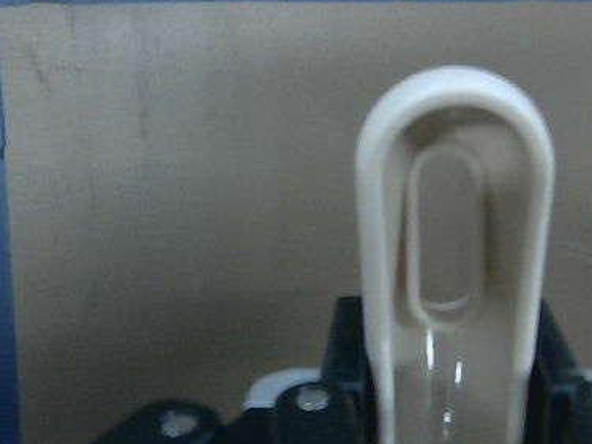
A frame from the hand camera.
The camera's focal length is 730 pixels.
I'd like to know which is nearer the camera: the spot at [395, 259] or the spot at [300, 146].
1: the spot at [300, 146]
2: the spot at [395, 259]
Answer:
2
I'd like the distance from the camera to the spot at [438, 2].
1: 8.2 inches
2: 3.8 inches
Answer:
1
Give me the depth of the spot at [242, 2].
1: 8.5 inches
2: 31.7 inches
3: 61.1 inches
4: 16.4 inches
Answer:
1
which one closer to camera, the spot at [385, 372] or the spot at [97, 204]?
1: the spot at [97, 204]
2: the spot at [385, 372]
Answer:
2
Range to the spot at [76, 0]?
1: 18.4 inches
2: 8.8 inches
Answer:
2
